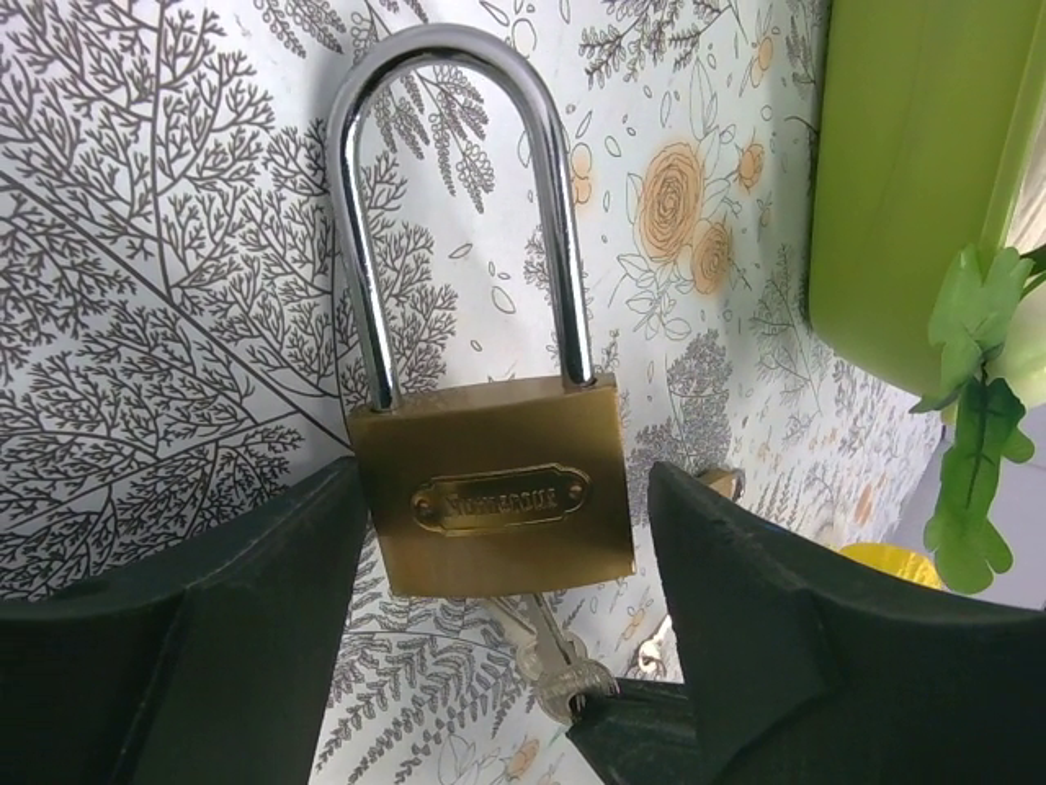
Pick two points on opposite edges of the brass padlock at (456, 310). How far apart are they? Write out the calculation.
Real size ≈ 4.7 cm
Edge pixels: (355, 321), (583, 298)
Size in the image = sqrt((583 - 355)^2 + (321 - 298)^2) = 229 px
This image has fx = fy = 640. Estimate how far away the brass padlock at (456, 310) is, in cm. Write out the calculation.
Distance = focal length * real size / size in the image = 640 * 4.7 / 229 = 13.1 cm
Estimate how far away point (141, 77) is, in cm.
9.8
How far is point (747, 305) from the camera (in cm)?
28.0
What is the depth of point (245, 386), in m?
0.126
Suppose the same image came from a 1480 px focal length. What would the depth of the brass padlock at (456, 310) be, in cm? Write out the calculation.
Distance = focal length * real size / size in the image = 1480 * 4.7 / 229 = 30.4 cm
